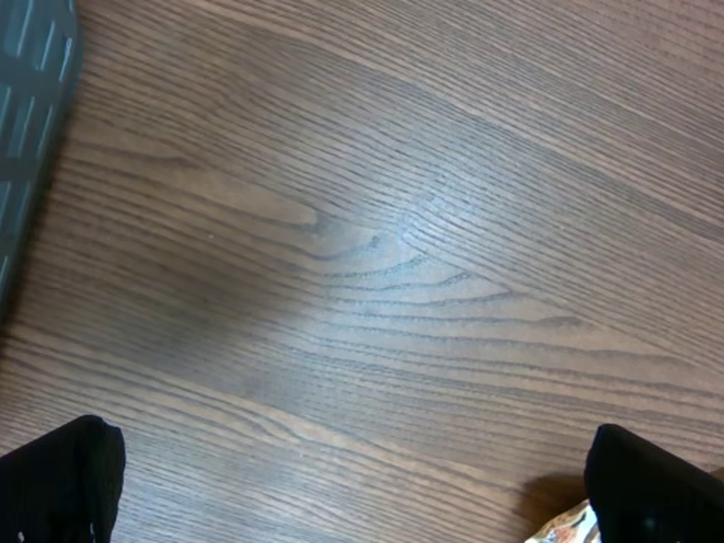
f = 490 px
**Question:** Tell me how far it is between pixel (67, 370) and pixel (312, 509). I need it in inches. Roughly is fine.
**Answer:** 7 inches

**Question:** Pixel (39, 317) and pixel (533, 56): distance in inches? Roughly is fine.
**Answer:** 13 inches

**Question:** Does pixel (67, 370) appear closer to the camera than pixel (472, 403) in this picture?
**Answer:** yep

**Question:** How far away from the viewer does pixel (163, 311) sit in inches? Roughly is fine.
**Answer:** 11 inches

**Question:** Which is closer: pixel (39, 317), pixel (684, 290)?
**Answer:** pixel (39, 317)

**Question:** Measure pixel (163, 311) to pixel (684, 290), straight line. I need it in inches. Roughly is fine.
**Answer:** 13 inches

